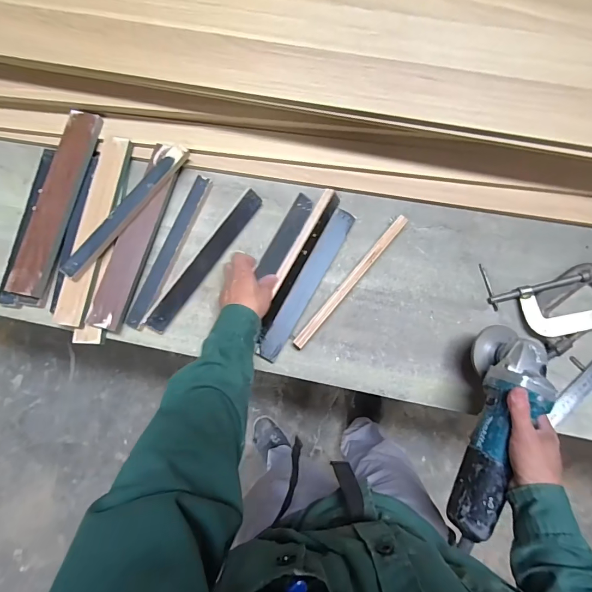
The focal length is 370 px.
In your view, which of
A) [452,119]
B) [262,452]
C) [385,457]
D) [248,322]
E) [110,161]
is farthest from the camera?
[262,452]

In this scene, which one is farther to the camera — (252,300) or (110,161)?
(110,161)

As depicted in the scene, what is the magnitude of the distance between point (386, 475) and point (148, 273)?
58.1cm

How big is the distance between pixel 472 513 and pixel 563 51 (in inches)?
26.46

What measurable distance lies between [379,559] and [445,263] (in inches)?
19.10

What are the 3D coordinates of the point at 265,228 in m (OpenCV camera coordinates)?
(-0.055, -0.123, 0.677)

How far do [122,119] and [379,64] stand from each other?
46.7cm

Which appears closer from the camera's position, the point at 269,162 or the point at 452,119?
the point at 452,119

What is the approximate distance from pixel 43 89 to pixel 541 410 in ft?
3.024

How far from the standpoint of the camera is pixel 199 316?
2.110 feet

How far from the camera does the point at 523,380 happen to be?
470 millimetres

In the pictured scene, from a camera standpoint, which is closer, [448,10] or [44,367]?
[448,10]

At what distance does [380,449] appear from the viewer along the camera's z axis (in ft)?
2.917

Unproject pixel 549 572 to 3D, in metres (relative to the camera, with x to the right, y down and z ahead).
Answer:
(0.260, 0.284, 0.373)

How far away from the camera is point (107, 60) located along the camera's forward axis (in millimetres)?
616

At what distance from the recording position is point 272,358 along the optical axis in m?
0.611

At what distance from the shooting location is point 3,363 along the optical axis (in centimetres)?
131.7

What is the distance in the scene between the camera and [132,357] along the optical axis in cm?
130.6

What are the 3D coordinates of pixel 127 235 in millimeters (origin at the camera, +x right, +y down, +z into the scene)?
(-289, -105, 639)

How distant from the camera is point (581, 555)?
374mm

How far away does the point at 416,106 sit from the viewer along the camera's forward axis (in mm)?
592

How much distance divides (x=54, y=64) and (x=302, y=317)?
1.925 feet

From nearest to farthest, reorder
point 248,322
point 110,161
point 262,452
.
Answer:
point 248,322, point 110,161, point 262,452
